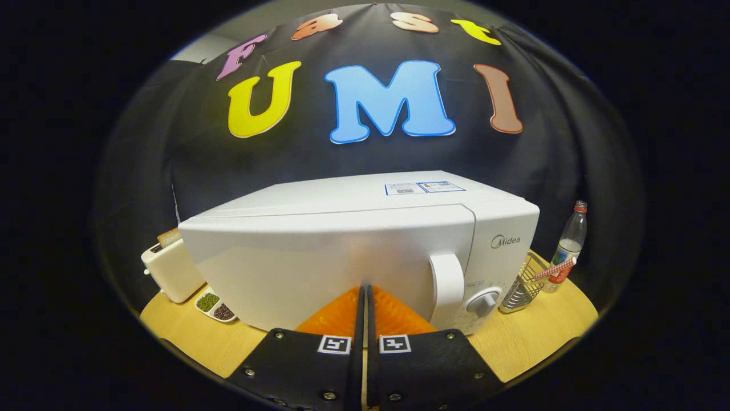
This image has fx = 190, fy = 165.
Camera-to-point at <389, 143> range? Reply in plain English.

Around 46.3 centimetres.

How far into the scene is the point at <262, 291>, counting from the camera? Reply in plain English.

It's roughly 15.1 centimetres from the lens.

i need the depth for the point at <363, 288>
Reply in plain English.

The point at <363, 288> sits about 13.2 centimetres away.

